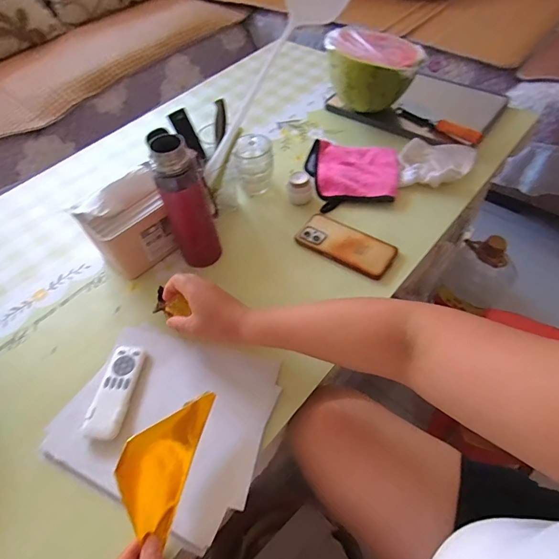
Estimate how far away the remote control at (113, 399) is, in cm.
51.0
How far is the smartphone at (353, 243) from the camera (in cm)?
64.2
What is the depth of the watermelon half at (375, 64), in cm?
81.5
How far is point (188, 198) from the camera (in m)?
0.539
